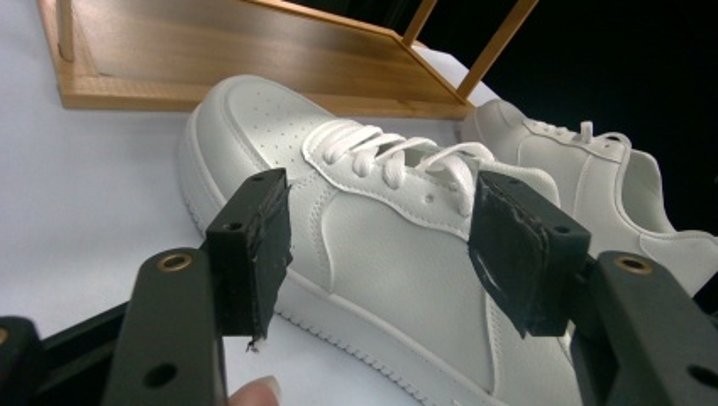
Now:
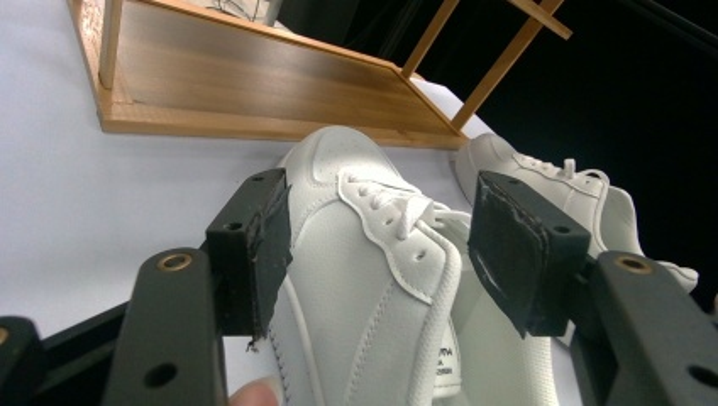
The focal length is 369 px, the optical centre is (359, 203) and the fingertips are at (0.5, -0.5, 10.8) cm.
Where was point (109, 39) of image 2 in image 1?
[60, 3]
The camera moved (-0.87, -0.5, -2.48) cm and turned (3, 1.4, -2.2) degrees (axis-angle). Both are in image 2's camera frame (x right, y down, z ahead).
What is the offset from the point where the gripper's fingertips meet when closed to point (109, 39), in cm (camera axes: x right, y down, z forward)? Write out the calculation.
Match in image 1: (60, 3)
Lens distortion: small
Corrected for the turn = (60, 3) rotated by (-3, -1.4, 2.2) degrees = (61, 12)
Parallax in x = 61 - 109 = -48 px
Pixels from centre = 61 - 359 = -298 px
Depth = (focal length × move right - pixels from centre × move ahead) / parallax = (369 × (-0.87) - (-298) × (-2.48)) / (-48) = (-321.03 - 739.04) / (-48) = -1060.07 / (-48) = 22.1 cm
Right of the camera ≈ -15.2 cm
Down from the camera ≈ -9.9 cm
From the fingertips = (right, down, depth) - fingertips = (-15.2, -9.9, 22.1) - (0.5, -0.5, 10.8) = (-15.7, -9.4, 11.3) cm
Between the fingers? no
